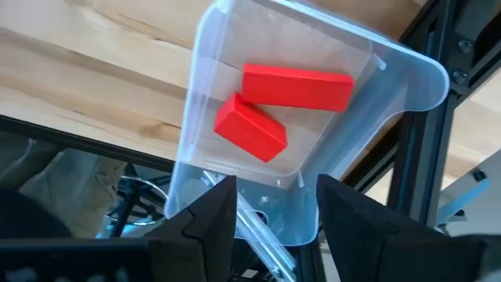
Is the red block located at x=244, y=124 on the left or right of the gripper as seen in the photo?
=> left
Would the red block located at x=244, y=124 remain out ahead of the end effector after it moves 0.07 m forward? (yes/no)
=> Yes.
